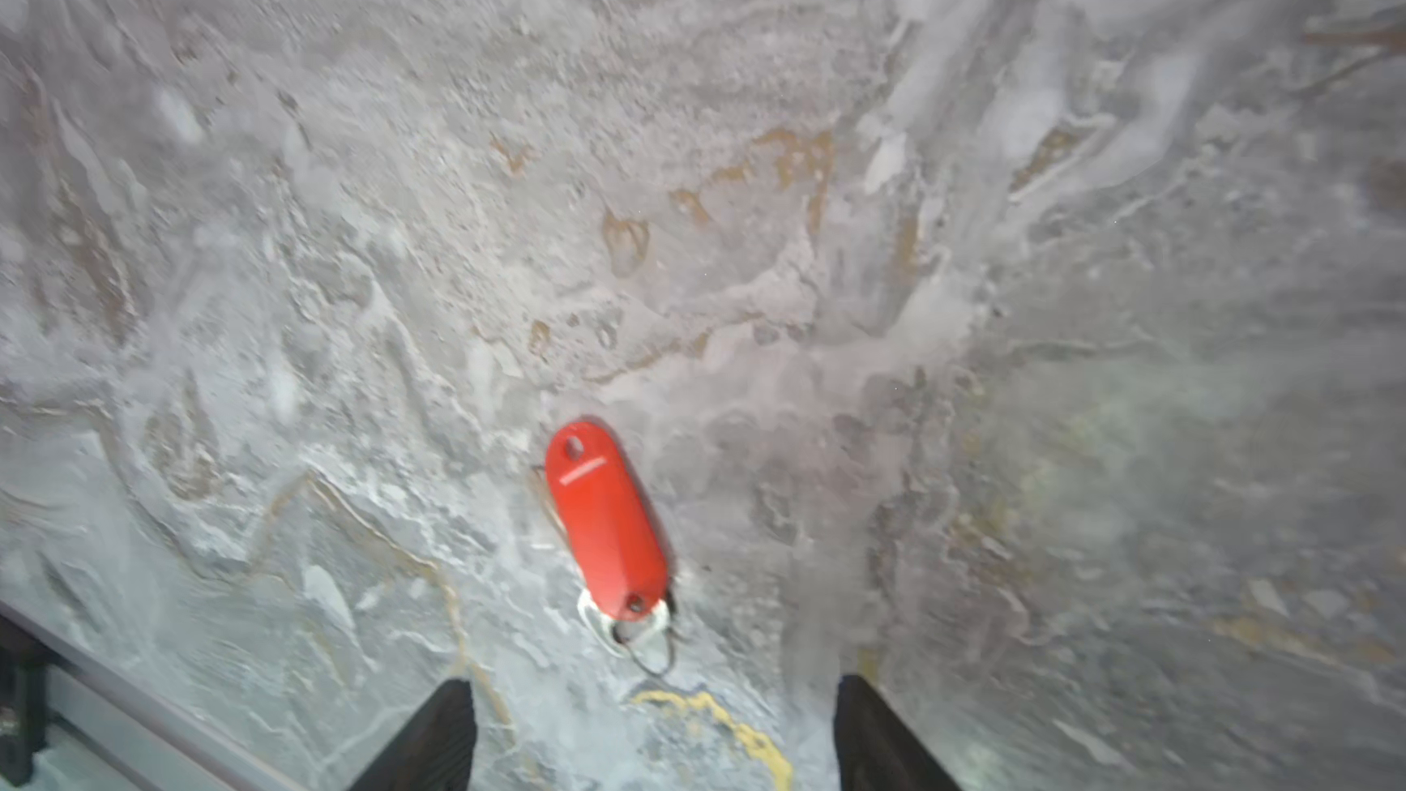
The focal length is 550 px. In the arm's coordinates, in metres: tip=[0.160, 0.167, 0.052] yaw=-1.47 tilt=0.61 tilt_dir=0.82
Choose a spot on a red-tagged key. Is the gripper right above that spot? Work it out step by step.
Red-tagged key: pixel (613, 542)
Spot straight below the gripper: (714, 613)
Error right in the picture ≈ -0.024 m
Error up in the picture ≈ 0.015 m
Picture right, in the arm's axes = (cos(yaw), sin(yaw)) = (cos(-1.47), sin(-1.47)) = (0.101, -0.995)
Picture up, in the arm's axes = (-sin(yaw), cos(yaw)) = (0.995, 0.101)
Move = error right · picture right + error up · picture up = -0.024 · (0.101, -0.995) + 0.015 · (0.995, 0.101) = (0.013, 0.025) m
New position = tip + move = (0.160, 0.167) + (0.013, 0.025) = (0.173, 0.192) m
Length of the move = √(0.013² + 0.025²) = 0.028 m
Lined up (within 0.02 m)? 0.028 ≥ 0.02, so no
